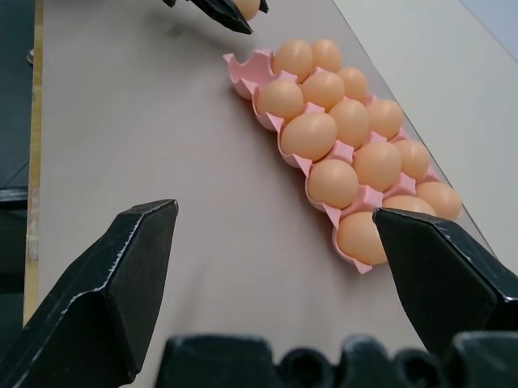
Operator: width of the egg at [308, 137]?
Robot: around 4.2 cm
